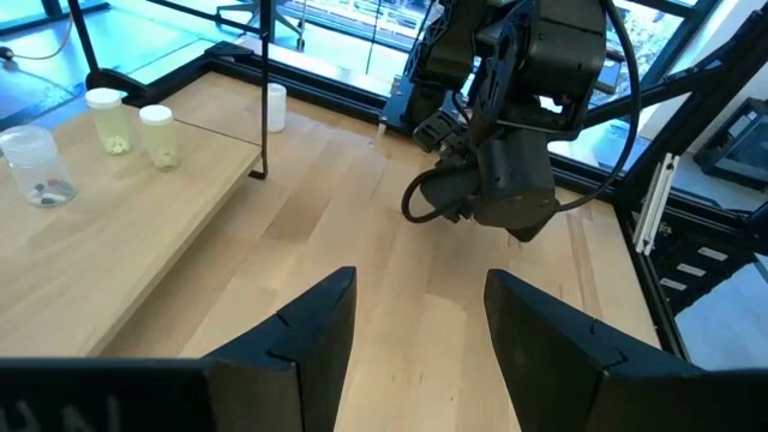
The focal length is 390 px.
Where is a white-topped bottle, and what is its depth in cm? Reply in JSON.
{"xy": [156, 114], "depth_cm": 35.6}
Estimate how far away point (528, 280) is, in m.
0.47
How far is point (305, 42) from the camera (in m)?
2.83
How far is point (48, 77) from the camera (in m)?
1.98
